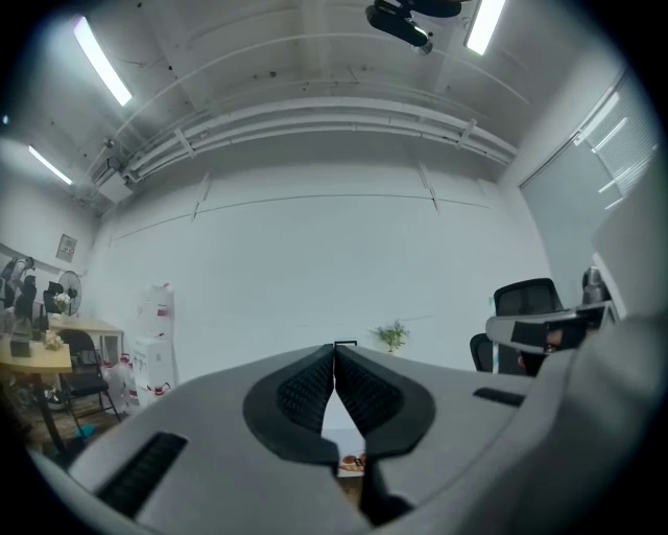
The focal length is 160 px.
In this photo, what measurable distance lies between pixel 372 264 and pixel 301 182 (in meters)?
1.011

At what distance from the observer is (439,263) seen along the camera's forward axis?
1.129 metres

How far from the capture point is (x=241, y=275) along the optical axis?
1.140 m

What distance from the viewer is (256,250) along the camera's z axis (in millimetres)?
1187

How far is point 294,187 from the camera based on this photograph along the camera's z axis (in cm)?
133.7

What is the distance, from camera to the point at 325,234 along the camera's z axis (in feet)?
3.943

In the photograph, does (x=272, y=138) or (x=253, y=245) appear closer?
(x=253, y=245)

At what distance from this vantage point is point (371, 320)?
1035 mm

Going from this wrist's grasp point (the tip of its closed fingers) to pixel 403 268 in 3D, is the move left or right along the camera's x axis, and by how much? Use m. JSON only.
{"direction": "right", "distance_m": 0.512}

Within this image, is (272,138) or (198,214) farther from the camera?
(272,138)

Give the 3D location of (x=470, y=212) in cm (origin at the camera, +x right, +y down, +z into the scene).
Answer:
(138.8, -56.5, 126.2)

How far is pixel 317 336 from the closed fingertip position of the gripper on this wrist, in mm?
1004

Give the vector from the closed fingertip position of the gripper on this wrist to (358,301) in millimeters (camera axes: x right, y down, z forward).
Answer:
(163, 179, 961)

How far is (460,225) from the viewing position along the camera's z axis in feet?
4.004

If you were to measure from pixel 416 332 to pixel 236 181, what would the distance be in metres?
2.201

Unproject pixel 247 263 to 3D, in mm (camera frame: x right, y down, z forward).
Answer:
(-683, -33, 1160)

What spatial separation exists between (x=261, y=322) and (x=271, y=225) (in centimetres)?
77.5

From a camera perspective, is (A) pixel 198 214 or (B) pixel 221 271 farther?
(A) pixel 198 214

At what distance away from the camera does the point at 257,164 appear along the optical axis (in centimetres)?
146.9

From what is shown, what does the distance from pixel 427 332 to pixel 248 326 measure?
1.304 meters

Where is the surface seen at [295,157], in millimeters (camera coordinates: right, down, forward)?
(-409, -1195, 1470)

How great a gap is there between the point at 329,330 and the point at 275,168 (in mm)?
1631

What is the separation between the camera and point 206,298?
1.100m

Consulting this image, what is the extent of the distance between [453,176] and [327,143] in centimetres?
149.4

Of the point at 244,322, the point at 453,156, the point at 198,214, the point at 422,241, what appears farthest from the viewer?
the point at 453,156

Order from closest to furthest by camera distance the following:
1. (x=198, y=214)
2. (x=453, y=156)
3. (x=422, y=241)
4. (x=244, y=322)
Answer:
(x=244, y=322)
(x=422, y=241)
(x=198, y=214)
(x=453, y=156)

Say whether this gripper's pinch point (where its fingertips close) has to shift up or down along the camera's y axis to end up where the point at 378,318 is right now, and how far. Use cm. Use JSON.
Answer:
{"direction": "down", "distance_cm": 29.3}
